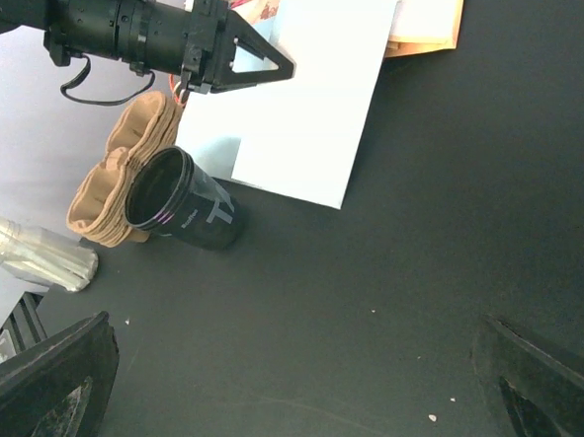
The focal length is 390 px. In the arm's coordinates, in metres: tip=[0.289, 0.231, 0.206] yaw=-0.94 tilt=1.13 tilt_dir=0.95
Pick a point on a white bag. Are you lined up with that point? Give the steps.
White bag: at (311, 122)
Where the gripper would land if it went straight down: (473, 406)
Error right in the image: about -0.077 m
Error up in the image: about 0.241 m
Image right, in the arm's axes = (cos(yaw), sin(yaw)) = (cos(-0.94), sin(-0.94)) = (0.590, -0.808)
Image up, in the arm's axes = (-sin(yaw), cos(yaw)) = (0.808, 0.590)
Move = error right * image right + error up * image up = -0.077 * (0.590, -0.808) + 0.241 * (0.808, 0.590) = (0.149, 0.204) m
Target = tip + move = (0.289, 0.231) + (0.149, 0.204) = (0.438, 0.435) m
Length of the move = sqrt(0.149^2 + 0.204^2) = 0.253 m
Lined up (within 0.02 m)? 0.253 >= 0.02, so no
